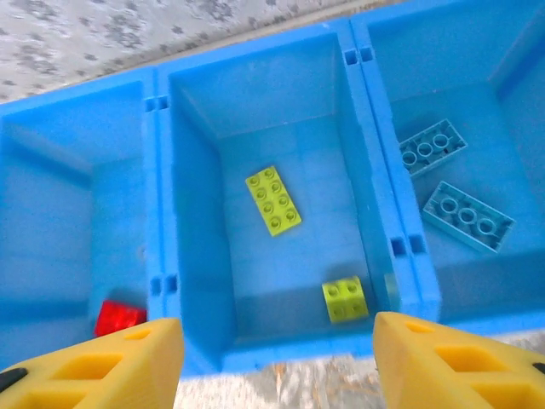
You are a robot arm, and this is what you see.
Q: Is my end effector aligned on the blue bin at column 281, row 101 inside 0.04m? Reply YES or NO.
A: YES.
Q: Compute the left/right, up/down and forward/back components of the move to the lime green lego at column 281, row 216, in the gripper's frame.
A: 0.7cm right, 7.2cm down, 21.0cm forward.
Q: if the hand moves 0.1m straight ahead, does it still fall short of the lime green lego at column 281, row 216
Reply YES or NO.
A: YES.
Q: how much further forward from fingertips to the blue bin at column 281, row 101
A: Approx. 25.0cm.
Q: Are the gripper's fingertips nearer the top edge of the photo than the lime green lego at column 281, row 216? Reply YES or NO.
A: NO.
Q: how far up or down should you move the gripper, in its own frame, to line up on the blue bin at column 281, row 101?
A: 2.7cm up.
